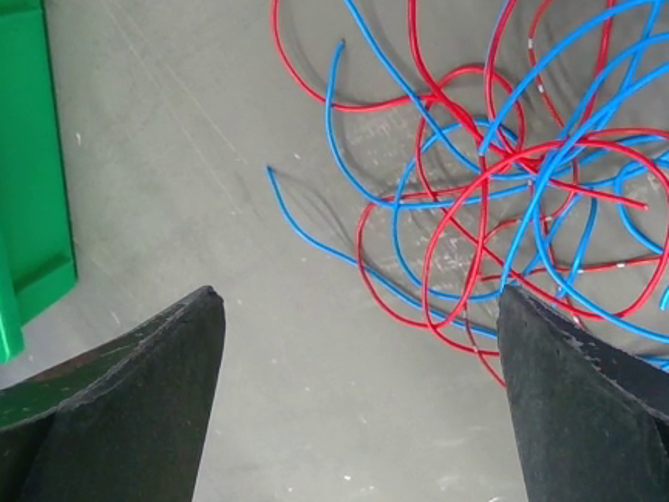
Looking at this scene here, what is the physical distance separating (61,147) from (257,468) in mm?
229

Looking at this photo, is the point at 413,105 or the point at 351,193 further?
the point at 351,193

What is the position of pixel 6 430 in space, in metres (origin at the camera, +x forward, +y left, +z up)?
(0.067, 0.035, -0.019)

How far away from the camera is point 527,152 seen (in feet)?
0.566

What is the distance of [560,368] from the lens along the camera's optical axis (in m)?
0.101

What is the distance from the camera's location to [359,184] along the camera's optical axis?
248 millimetres

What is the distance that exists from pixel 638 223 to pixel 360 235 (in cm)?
11.1

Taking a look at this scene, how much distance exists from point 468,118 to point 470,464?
182 millimetres

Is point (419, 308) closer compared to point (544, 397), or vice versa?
point (544, 397)

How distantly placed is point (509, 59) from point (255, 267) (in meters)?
0.165

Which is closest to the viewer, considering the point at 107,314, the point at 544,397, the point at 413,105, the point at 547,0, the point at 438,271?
the point at 544,397

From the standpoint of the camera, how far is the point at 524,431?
4.89 inches

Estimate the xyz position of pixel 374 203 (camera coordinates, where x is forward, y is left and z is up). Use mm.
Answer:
(246, -17, 20)

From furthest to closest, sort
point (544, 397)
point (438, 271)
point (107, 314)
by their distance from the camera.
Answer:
point (107, 314) > point (438, 271) > point (544, 397)

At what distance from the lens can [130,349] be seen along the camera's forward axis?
0.104m

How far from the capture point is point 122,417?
0.090 m

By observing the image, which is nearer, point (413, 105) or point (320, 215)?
point (413, 105)

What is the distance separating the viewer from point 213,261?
0.320m

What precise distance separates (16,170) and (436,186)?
0.702 feet

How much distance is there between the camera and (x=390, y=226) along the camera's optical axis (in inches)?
9.90

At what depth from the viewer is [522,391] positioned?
0.125 meters

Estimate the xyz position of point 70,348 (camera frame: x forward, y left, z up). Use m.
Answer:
(0.448, 0.188, -0.069)

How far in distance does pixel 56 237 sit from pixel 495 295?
10.24 inches
